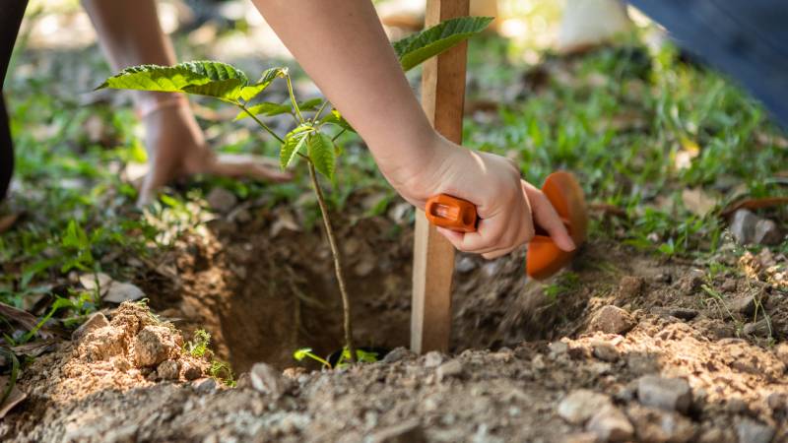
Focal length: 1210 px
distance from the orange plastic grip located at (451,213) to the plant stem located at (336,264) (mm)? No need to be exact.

My estimate is 145 millimeters.

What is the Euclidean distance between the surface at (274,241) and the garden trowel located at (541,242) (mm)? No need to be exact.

About 345 millimeters.

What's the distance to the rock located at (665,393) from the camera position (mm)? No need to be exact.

It's about 906 millimeters away.

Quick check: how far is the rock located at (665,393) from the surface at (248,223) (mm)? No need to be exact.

The distance is about 604 millimeters.

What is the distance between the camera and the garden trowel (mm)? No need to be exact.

Its depth is about 1151 millimeters.

